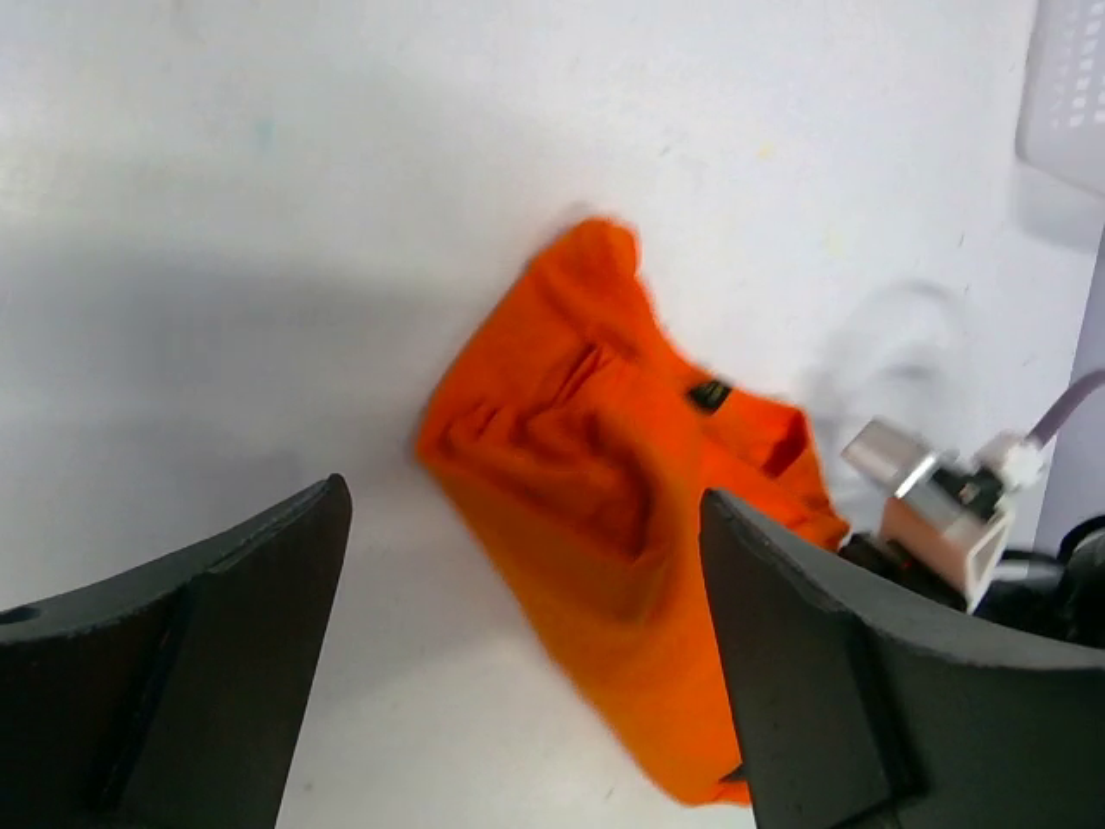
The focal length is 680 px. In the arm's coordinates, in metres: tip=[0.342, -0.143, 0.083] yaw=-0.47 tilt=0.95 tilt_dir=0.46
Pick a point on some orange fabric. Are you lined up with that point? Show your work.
Orange fabric: pixel (565, 441)
Where the gripper would land if lowered straight down: (383, 445)
Gap right in the picture ~ 0.042 m
Gap up in the picture ~ 0.002 m
Picture right, in the arm's axes = (cos(yaw), sin(yaw)) = (cos(-0.47), sin(-0.47)) = (0.892, -0.453)
Picture up, in the arm's axes = (-sin(yaw), cos(yaw)) = (0.453, 0.892)
Move = gap right * picture right + gap up * picture up = 0.042 * (0.892, -0.453) + 0.002 * (0.453, 0.892) = (0.038, -0.017) m
Goal = tip + move = (0.342, -0.143) + (0.038, -0.017) = (0.380, -0.160) m
Distance to move = sqrt(0.038**2 + (-0.017)**2) = 0.042 m
Lined up (within 0.02 m)? 0.042 >= 0.02, so no
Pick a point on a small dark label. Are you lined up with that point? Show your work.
Small dark label: pixel (708, 396)
Where the gripper would land if lowered straight down: (383, 445)
Gap right in the picture ~ 0.133 m
Gap up in the picture ~ 0.006 m
Picture right, in the arm's axes = (cos(yaw), sin(yaw)) = (cos(-0.47), sin(-0.47)) = (0.892, -0.453)
Picture up, in the arm's axes = (-sin(yaw), cos(yaw)) = (0.453, 0.892)
Move = gap right * picture right + gap up * picture up = 0.133 * (0.892, -0.453) + 0.006 * (0.453, 0.892) = (0.121, -0.055) m
Goal = tip + move = (0.342, -0.143) + (0.121, -0.055) = (0.463, -0.198) m
Distance to move = sqrt(0.121**2 + (-0.055)**2) = 0.133 m
Lined up (within 0.02 m)? 0.133 >= 0.02, so no
